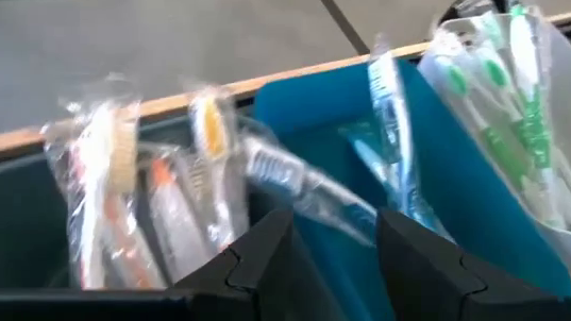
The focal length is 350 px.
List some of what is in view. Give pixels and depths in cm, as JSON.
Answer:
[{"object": "wrapped toothbrush", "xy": [307, 189], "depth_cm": 16.4}]

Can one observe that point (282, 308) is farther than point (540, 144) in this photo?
No

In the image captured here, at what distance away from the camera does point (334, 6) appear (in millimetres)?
1779

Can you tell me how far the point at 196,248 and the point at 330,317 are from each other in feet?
0.24

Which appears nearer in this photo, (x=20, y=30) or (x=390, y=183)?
(x=390, y=183)

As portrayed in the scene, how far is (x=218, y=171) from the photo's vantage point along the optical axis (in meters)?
0.15

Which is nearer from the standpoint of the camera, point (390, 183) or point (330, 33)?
point (390, 183)

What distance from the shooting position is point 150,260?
139 mm

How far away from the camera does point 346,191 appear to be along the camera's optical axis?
0.18 m

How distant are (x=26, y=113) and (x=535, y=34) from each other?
4.418 feet

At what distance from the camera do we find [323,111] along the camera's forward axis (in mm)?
253

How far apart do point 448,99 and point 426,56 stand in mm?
33

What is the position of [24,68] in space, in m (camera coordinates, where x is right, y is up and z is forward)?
(-0.880, 0.311, 1.209)

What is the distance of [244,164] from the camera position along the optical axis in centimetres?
15.1

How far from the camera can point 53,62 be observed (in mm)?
1248

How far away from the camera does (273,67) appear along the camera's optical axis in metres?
1.48

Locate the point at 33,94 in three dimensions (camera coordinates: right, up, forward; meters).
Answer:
(-0.827, 0.218, 1.171)

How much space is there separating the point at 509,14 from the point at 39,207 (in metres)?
0.31
